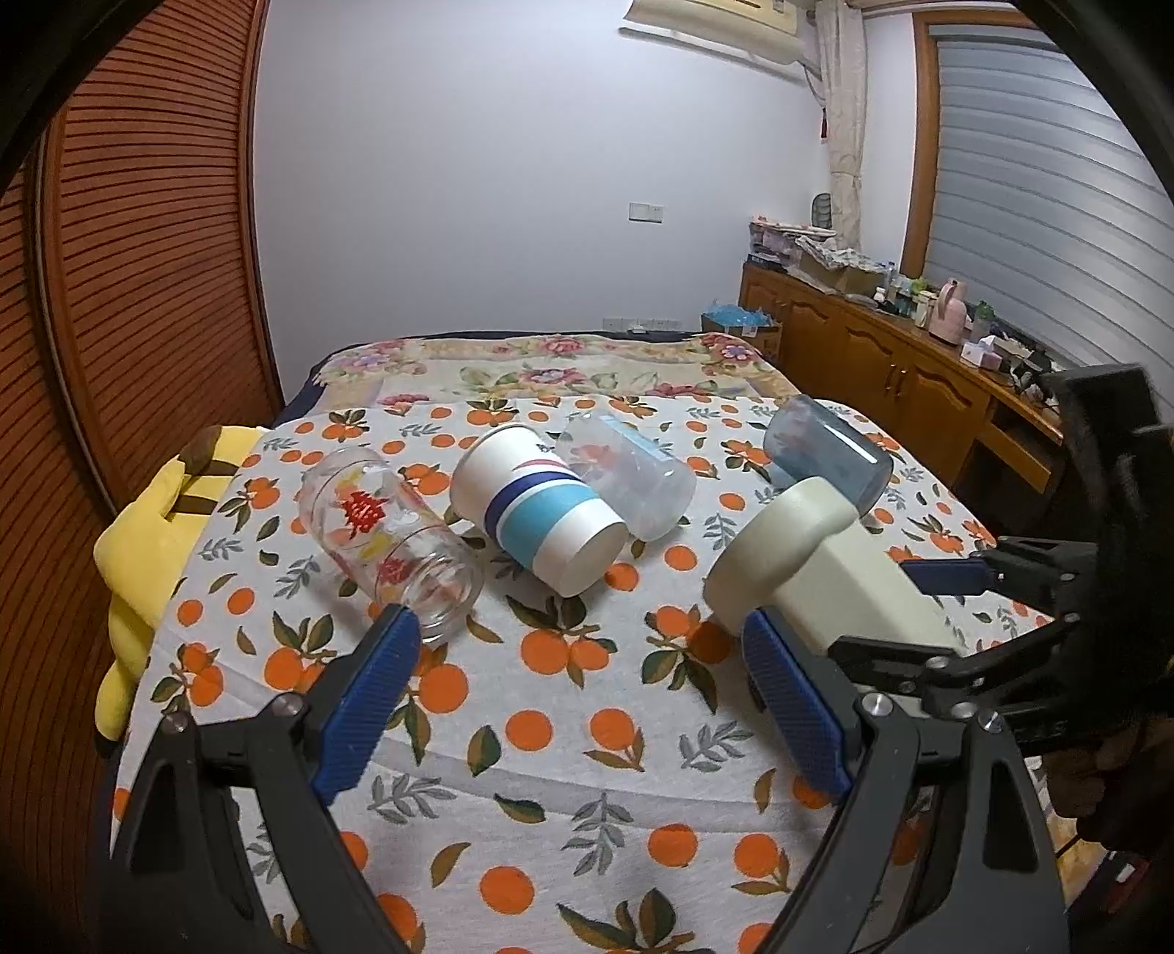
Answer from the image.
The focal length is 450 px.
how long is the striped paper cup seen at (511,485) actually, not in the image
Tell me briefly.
around 100 millimeters

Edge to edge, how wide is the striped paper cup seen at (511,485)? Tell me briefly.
54 millimeters

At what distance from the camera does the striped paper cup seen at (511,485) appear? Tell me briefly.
Approximately 229 millimeters.

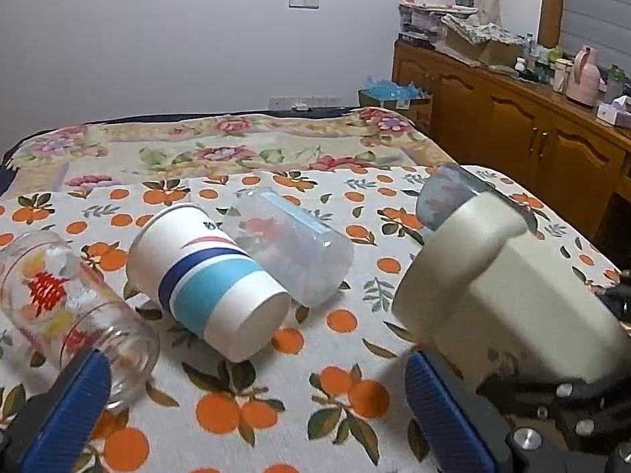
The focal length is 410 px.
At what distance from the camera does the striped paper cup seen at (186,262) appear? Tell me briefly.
Approximately 226 millimeters.

